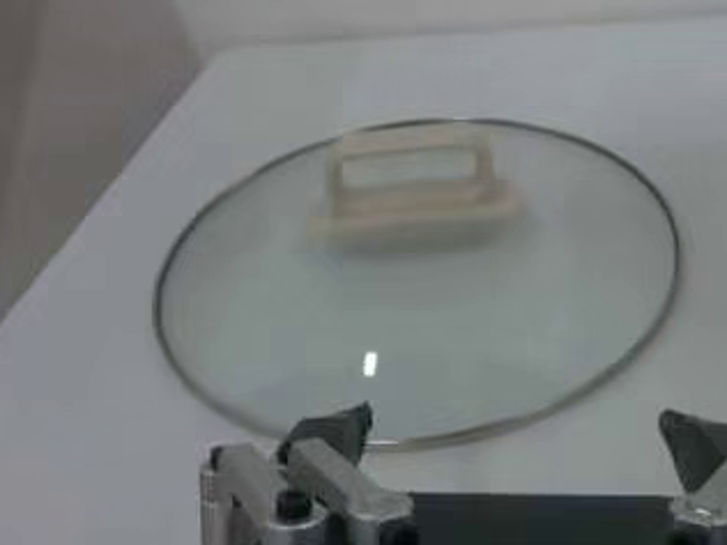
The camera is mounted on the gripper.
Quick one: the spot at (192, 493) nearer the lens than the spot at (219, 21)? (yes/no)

yes

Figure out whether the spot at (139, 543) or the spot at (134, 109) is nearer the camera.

the spot at (139, 543)

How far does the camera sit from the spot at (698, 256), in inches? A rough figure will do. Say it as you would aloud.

fifteen inches

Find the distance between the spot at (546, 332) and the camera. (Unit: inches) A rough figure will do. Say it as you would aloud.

fourteen inches

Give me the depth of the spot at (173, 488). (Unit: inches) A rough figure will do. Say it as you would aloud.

thirteen inches

